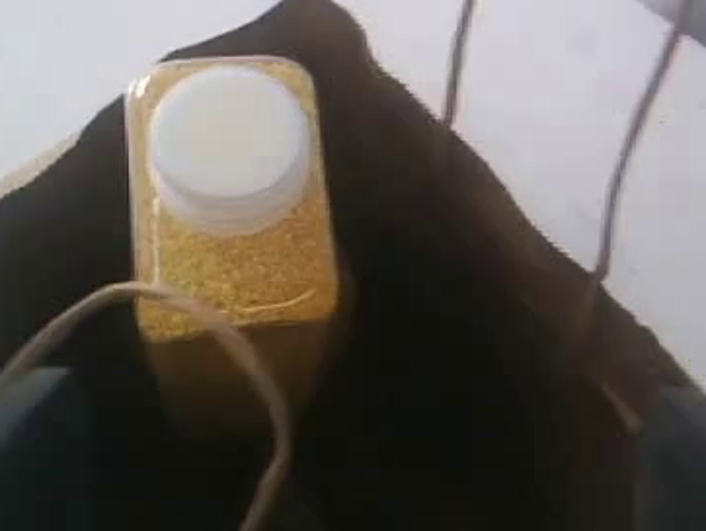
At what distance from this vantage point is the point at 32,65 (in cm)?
61.3

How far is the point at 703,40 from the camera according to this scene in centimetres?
72.7

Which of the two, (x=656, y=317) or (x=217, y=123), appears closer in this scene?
(x=217, y=123)

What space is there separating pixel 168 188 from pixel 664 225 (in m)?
0.420

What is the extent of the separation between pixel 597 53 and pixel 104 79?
32.5 cm

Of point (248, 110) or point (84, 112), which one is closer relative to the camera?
point (248, 110)

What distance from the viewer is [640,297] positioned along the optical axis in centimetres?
57.1

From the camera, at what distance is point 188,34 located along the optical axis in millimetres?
628

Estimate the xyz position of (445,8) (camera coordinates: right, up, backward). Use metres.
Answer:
(0.063, 0.175, -0.647)

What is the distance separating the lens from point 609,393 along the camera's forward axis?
29.9 cm

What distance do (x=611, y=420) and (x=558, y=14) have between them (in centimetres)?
41.7

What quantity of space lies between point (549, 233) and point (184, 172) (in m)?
0.383

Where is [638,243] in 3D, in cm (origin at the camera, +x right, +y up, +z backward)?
(17.5, 1.4, -58.5)

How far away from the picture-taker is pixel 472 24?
2.111ft

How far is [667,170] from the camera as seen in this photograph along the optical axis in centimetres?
60.4

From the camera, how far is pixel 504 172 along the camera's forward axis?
600mm

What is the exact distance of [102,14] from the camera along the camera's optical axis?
631 mm

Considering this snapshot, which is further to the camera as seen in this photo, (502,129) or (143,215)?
(502,129)

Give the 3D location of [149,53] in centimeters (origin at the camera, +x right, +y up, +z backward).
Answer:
(-13.2, 13.7, -62.0)

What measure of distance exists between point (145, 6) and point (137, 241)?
418 millimetres

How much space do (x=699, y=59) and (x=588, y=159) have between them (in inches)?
4.52
